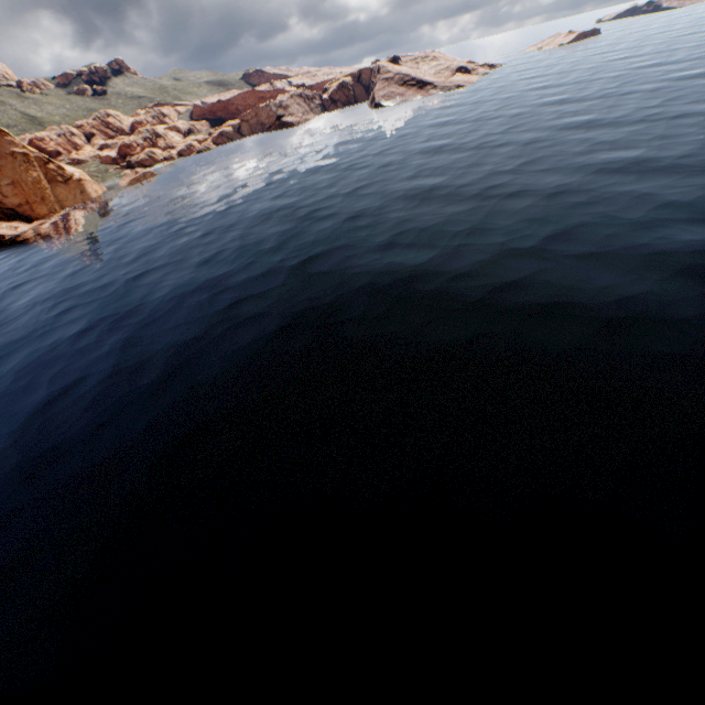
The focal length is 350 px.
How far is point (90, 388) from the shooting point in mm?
24172

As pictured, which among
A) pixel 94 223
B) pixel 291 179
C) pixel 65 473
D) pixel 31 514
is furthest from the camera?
pixel 94 223

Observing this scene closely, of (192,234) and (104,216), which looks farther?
(104,216)

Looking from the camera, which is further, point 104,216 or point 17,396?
point 104,216

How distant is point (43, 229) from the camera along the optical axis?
6919 centimetres

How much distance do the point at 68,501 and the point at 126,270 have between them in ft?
105

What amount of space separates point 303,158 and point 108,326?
56.0 metres

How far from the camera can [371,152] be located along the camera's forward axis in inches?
2456

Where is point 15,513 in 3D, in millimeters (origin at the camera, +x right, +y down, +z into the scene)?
(-16453, 7890, 17234)

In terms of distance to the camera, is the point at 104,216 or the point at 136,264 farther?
the point at 104,216

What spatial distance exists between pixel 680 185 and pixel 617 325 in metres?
21.1

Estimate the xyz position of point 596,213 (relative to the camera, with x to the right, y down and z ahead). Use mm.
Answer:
(19846, -11334, 28672)

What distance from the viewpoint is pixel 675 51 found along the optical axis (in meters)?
78.4

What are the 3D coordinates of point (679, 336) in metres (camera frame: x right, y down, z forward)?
(16.06, -0.79, 17.33)

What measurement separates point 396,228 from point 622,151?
88.2 ft

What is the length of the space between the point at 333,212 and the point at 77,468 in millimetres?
34933

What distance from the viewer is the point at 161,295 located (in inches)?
1323

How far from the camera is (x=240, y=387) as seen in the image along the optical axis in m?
21.1

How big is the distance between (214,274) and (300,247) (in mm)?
8920

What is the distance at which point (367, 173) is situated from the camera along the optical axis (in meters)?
52.3

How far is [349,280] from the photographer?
2844 centimetres

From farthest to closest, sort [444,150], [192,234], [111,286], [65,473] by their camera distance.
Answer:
1. [444,150]
2. [192,234]
3. [111,286]
4. [65,473]

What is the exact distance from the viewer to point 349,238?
115 feet
